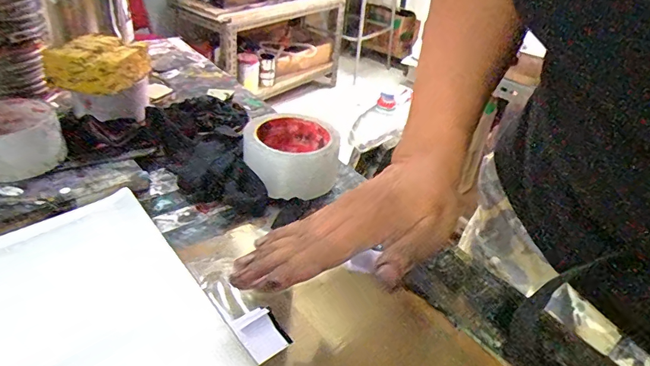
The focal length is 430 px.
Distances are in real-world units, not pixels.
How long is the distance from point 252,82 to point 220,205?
1841 mm

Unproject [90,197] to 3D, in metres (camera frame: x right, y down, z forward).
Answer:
(-0.211, 0.013, 0.390)

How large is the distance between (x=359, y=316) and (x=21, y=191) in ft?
1.03

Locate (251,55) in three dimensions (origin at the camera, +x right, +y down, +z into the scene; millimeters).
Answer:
(-370, -637, 2171)

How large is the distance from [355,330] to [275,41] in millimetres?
2327

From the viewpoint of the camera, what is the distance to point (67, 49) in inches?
16.80

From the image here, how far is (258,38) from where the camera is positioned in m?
2.31

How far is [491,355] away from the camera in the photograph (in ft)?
1.05

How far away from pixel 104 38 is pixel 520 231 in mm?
495

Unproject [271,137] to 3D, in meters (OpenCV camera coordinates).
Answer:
(-0.061, -0.051, 0.491)

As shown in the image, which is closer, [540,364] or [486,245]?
[540,364]

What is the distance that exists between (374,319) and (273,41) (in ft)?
7.49

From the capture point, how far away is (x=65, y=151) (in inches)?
15.96

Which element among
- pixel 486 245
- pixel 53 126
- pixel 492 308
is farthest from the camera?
pixel 486 245

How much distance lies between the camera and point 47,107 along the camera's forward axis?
42.8cm

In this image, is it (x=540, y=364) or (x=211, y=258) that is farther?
(x=211, y=258)

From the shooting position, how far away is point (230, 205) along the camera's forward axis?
416 millimetres

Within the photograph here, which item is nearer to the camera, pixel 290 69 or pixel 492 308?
pixel 492 308

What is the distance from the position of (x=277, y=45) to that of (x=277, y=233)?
2.25 metres

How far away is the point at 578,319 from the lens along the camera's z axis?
41.2cm

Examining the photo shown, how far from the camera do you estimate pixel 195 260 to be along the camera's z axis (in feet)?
1.18

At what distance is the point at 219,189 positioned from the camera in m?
0.43

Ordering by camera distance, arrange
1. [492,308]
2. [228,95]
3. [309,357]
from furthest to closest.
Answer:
[228,95], [492,308], [309,357]
